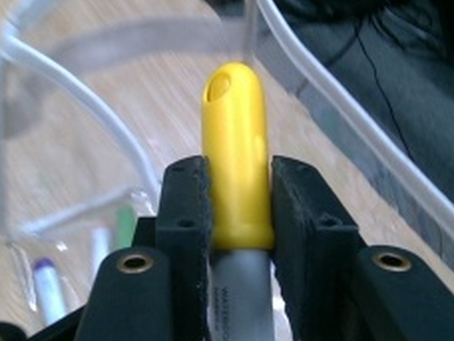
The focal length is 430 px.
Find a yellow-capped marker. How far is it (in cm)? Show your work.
Pixel: (233, 96)
Edges: (208, 158), (267, 154)
Apparent size = sqrt((267 - 208)**2 + (158 - 154)**2) = 59 px
Actual size ~ 1.6 cm
Distance = focal length * actual size / apparent size = 430 * 1.6 / 59 = 11.7 cm
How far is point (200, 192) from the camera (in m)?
0.09
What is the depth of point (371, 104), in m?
1.51
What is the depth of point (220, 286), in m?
0.09
